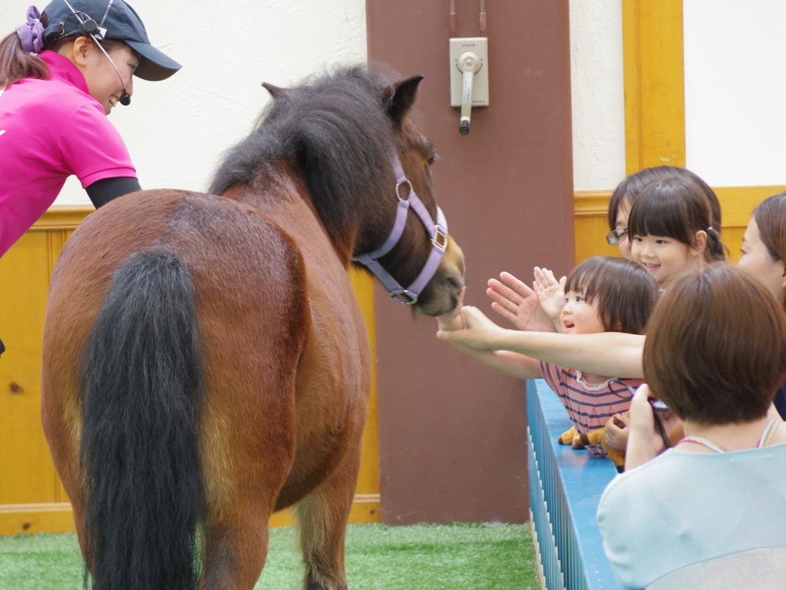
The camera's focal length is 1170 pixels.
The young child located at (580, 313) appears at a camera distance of 250 cm.
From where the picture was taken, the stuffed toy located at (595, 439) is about 242 cm away.
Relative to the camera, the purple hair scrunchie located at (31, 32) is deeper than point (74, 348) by 48 cm.
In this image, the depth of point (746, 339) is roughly 167 cm.
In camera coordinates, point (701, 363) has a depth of 168 cm.
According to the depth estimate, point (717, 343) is 167 cm from the camera.
